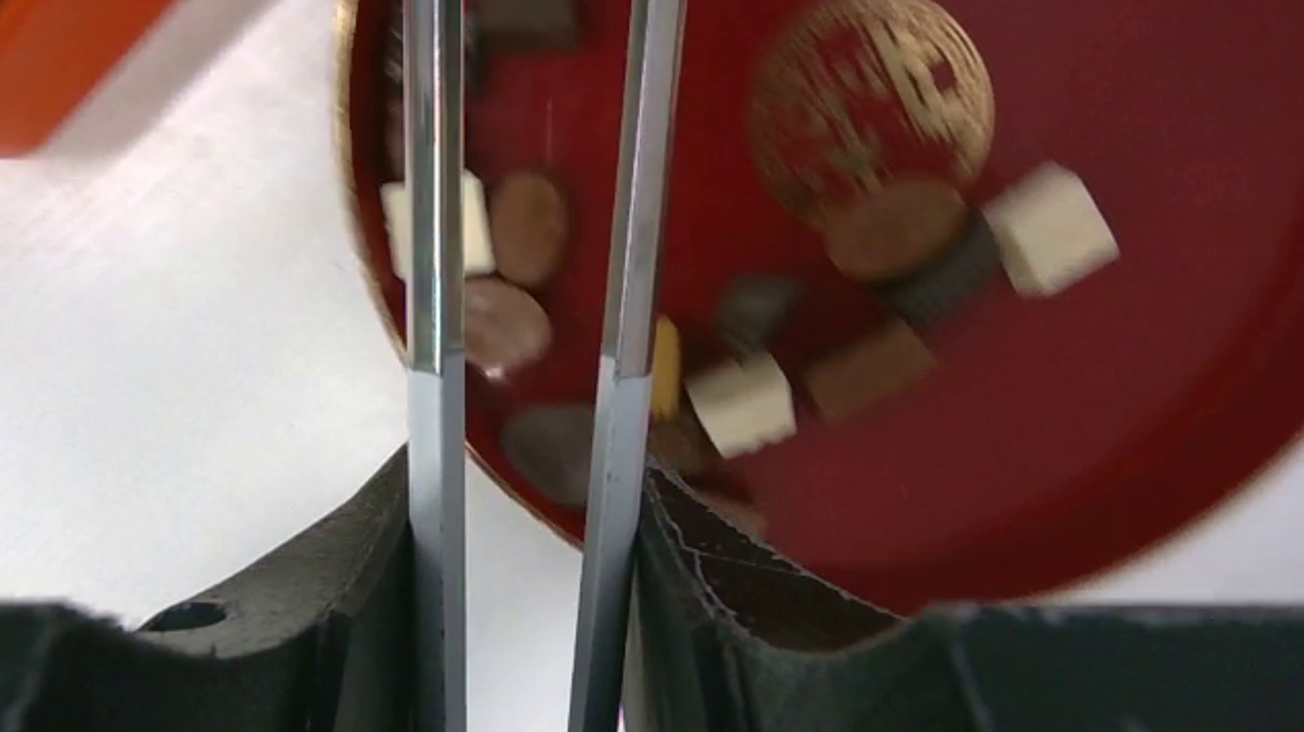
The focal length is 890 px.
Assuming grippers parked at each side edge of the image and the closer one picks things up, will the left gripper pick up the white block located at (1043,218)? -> no
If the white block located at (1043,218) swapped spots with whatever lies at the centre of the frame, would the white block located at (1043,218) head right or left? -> left
